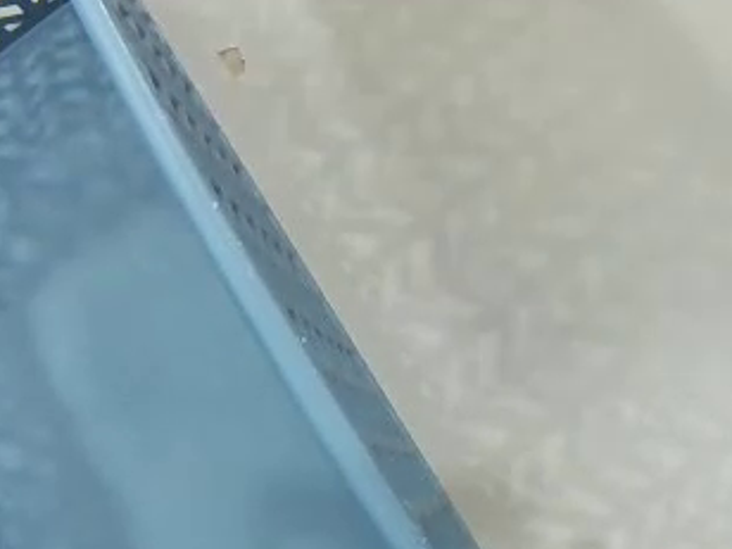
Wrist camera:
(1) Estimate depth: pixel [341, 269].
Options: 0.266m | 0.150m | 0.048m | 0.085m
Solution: 0.266m
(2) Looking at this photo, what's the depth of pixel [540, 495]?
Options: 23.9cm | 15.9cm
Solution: 23.9cm
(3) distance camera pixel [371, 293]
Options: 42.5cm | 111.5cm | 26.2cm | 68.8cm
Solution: 26.2cm
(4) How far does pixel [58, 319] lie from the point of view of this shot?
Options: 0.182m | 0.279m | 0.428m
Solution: 0.279m
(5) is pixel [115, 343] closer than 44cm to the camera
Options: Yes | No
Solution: Yes
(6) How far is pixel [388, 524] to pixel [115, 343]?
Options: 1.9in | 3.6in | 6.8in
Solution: 6.8in
